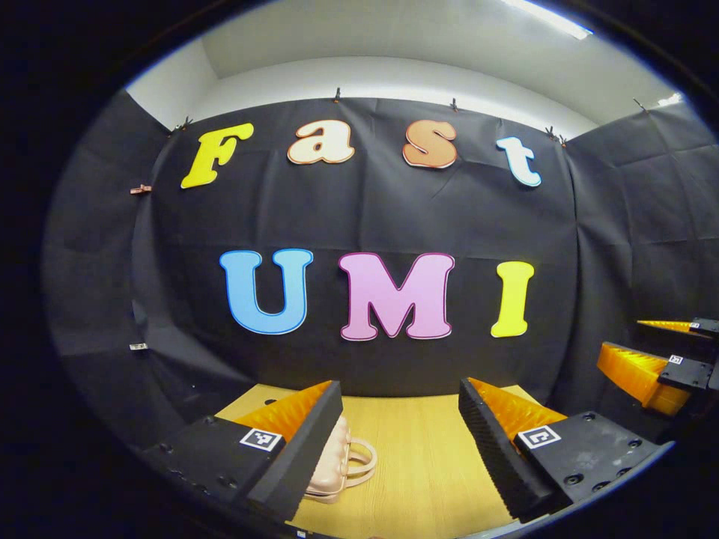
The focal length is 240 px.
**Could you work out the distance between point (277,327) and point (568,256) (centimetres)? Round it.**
roughly 115 centimetres

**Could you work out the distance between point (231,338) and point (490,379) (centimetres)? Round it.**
roughly 101 centimetres

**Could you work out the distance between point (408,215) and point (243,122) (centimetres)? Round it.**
roughly 86 centimetres

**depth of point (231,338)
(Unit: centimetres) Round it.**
roughly 79 centimetres

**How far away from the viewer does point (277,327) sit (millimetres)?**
roughly 762 millimetres

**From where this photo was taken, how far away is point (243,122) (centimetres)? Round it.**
roughly 76 centimetres

